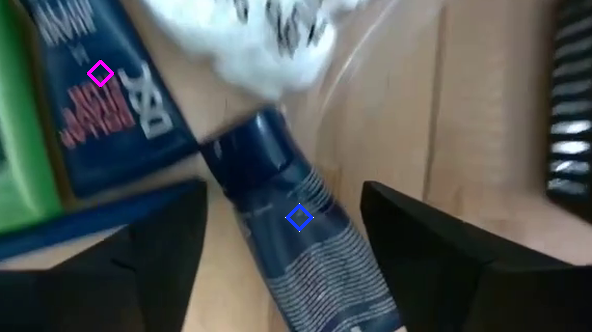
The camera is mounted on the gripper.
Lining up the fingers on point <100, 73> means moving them 2.4 inches left and 1.6 inches up.
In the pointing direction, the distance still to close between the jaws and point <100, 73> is 0.4 inches.
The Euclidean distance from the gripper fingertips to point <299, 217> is 0.4 inches.
